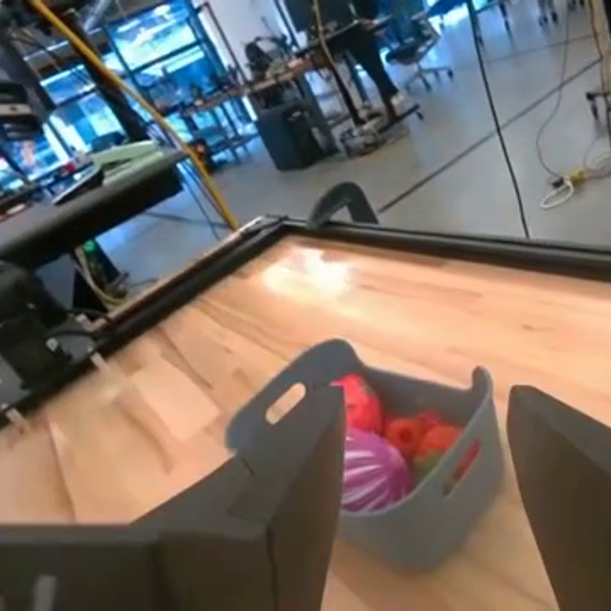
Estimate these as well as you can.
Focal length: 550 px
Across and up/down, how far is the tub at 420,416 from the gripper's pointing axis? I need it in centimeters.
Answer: right 1, down 12
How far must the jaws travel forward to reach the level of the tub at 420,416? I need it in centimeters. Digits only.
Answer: 19
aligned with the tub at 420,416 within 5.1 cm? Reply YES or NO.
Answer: NO.
